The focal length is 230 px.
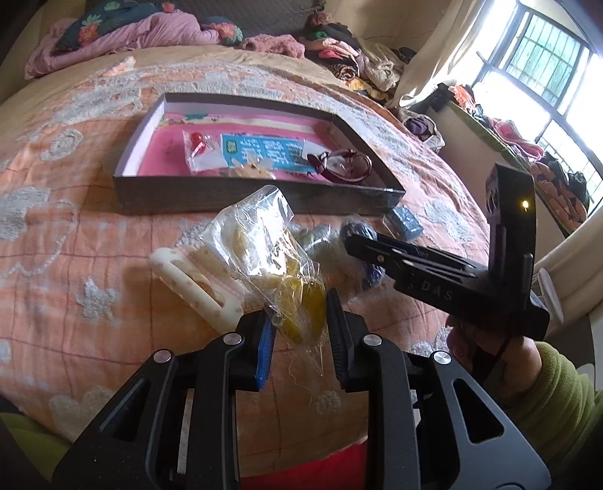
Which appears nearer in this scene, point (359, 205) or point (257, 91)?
point (359, 205)

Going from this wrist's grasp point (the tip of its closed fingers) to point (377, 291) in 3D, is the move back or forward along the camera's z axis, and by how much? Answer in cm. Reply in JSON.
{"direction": "forward", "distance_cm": 7.6}

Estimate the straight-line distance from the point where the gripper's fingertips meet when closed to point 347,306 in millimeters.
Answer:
72

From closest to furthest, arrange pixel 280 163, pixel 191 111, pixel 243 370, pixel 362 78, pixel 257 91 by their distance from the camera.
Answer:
pixel 243 370, pixel 280 163, pixel 191 111, pixel 257 91, pixel 362 78

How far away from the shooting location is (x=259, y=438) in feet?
0.363

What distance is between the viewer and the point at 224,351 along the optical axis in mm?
67

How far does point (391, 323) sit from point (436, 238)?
0.551 ft

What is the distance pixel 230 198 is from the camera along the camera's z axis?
7.28 inches

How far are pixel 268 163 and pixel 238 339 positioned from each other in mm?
175

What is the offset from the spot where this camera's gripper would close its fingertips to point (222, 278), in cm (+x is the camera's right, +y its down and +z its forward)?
(-4.9, -1.1, 0.8)

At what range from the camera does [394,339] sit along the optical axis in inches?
7.05

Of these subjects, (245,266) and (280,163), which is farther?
(280,163)

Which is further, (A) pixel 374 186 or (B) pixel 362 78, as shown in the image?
(B) pixel 362 78

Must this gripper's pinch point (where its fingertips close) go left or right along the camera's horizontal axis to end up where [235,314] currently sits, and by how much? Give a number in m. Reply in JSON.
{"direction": "left", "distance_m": 0.038}

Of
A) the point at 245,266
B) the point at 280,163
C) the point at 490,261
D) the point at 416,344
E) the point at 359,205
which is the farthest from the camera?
the point at 280,163

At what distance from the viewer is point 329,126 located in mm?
386

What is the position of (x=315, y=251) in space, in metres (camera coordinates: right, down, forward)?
(0.012, 0.009, 0.196)

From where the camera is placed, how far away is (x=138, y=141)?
0.185 meters

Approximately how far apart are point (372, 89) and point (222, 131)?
1.672 metres

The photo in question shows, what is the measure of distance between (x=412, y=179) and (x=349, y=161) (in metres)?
0.169

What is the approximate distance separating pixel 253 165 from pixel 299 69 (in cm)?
100.8

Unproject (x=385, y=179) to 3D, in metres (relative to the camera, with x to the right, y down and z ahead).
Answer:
(0.111, -0.082, 0.286)

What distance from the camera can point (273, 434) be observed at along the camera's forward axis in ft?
0.377

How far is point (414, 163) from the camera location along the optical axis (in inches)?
16.91

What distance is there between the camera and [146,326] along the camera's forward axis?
0.123m

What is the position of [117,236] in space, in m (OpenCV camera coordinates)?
(-0.148, -0.004, 0.144)
